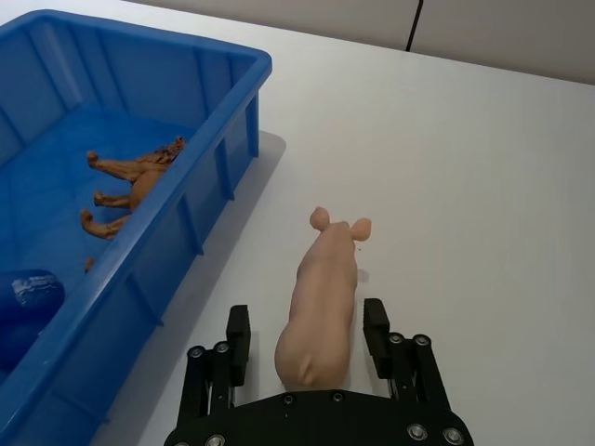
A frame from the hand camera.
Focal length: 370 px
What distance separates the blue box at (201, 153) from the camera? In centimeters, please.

around 17.2 centimetres

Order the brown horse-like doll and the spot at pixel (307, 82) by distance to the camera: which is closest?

the brown horse-like doll

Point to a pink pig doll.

(325, 288)

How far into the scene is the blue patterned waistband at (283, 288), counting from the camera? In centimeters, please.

not found

